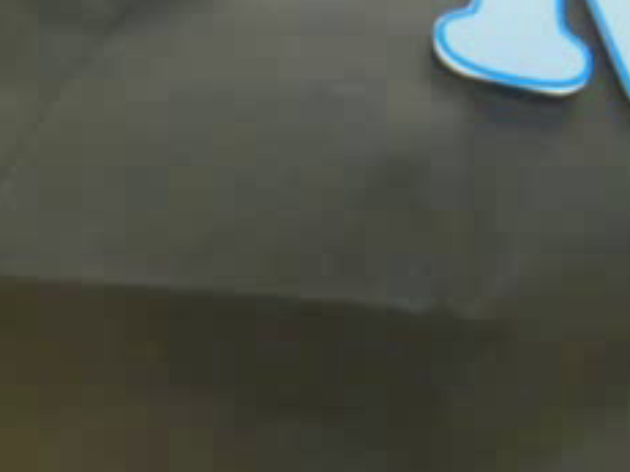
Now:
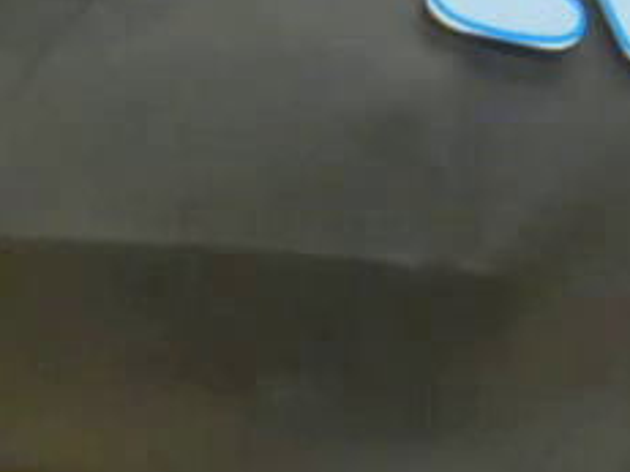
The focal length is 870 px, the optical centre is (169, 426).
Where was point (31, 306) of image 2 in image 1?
[38, 345]
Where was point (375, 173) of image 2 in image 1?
[380, 217]
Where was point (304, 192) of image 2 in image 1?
[310, 235]
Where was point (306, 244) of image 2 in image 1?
[311, 287]
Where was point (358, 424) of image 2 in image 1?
[359, 466]
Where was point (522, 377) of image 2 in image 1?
[522, 421]
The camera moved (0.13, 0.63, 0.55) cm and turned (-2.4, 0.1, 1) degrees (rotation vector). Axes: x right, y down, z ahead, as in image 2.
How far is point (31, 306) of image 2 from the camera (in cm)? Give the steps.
Same point in image 1: (38, 345)
Lens distortion: too large to triangulate
Depth ≈ 57.2 cm
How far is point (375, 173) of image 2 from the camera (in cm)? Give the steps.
Same point in image 1: (380, 217)
Lens distortion: too large to triangulate
Depth ≈ 55.4 cm
